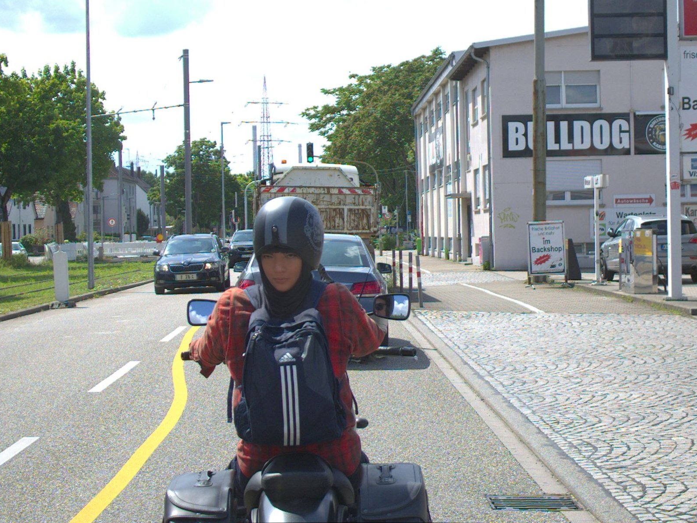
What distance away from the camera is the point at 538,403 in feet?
42.6

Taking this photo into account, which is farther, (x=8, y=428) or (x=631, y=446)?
(x=8, y=428)

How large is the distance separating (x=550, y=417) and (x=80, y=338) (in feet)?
34.6

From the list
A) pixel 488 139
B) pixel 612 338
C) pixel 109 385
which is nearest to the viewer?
pixel 109 385

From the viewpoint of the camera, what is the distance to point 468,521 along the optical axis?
7.99m

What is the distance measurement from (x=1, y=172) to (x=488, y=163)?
28749mm

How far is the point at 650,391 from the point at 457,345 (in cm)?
585

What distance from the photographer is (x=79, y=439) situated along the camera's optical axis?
1097 cm

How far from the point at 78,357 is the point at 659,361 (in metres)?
6.80

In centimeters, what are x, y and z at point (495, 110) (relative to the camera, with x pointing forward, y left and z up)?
(5259, -519, 527)

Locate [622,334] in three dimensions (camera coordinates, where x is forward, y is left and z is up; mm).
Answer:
(20081, -3687, -967)

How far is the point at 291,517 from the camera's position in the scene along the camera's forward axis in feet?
14.7

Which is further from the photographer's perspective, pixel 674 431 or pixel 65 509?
pixel 674 431

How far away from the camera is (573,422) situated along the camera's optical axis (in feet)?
38.1

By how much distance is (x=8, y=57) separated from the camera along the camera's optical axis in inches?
2334

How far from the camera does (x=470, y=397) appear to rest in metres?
13.9

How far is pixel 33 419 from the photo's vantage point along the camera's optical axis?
40.0 feet

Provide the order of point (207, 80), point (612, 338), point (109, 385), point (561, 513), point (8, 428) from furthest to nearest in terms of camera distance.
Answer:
1. point (207, 80)
2. point (612, 338)
3. point (109, 385)
4. point (8, 428)
5. point (561, 513)

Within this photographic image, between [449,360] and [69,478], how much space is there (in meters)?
8.73

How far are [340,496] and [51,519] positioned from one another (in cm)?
390

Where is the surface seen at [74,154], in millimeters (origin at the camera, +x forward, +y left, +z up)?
(74962, 13759, 5310)

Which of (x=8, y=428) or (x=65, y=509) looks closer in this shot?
(x=65, y=509)

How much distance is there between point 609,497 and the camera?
858 centimetres
